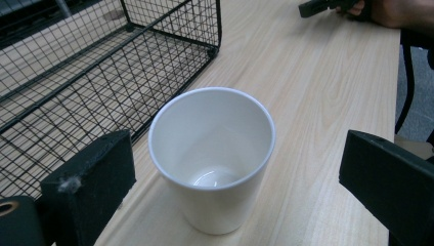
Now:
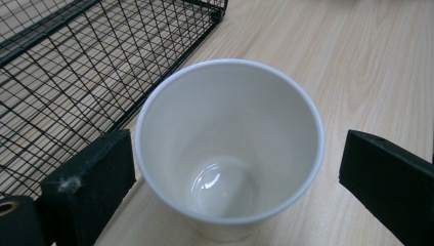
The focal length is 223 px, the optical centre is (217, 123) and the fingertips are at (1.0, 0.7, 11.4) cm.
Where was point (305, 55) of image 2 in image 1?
[286, 83]
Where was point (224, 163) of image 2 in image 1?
[217, 171]
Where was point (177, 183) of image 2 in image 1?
[179, 184]
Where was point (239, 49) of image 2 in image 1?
[230, 80]
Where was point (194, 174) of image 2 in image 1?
[193, 180]
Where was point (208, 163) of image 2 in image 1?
[204, 171]
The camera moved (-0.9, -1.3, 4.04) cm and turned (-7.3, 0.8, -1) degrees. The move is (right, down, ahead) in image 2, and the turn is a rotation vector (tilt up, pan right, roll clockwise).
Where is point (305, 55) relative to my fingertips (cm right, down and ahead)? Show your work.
Match in image 1: (286, 83)
Lens distortion: small
Corrected for the turn = (286, 83) rotated by (7.3, -0.8, 1) degrees = (286, 54)
Parallax in x = 286 - 305 = -19 px
Pixels from centre = 286 - 217 = 69 px
Depth = (focal length * move right - pixels from centre * move ahead) / parallax = (223 * (-0.9) - 69 * 4.04) / (-19) = (-200.7 - 278.76) / (-19) = -479.46 / (-19) = 25.2 cm
Right of the camera = (x - centre x) * depth / focal length = (305 - 217) * 25.2 / 223 = 9.9 cm
Down from the camera = (y - centre y) * depth / focal length = (55 - 123) * 25.2 / 223 = -7.7 cm
Offset = (right, down, depth) - fingertips = (9.9, -7.7, 25.2) - (1.0, 0.7, 11.4) = (8.9, -8.4, 13.8) cm
Is that point where the fingertips would close? no
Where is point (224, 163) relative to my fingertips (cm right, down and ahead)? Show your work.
Match in image 1: (217, 171)
Lens distortion: small
Corrected for the turn = (217, 171) rotated by (7.3, -0.8, 1) degrees = (213, 142)
Parallax in y = 142 - 163 = -21 px
Pixels from centre = 142 - 123 = 19 px
Depth = (focal length * move down - pixels from centre * move ahead) / parallax = (223 * (-1.3) - 19 * 4.04) / (-21) = (-289.9 - 76.76) / (-21) = -366.66 / (-21) = 17.5 cm
Right of the camera = (x - centre x) * depth / focal length = (224 - 217) * 17.5 / 223 = 0.5 cm
Down from the camera = (y - centre y) * depth / focal length = (163 - 123) * 17.5 / 223 = 3.1 cm
Offset = (right, down, depth) - fingertips = (0.5, 3.1, 17.5) - (1.0, 0.7, 11.4) = (-0.5, 2.4, 6.1) cm
Is that point where the fingertips would close? no
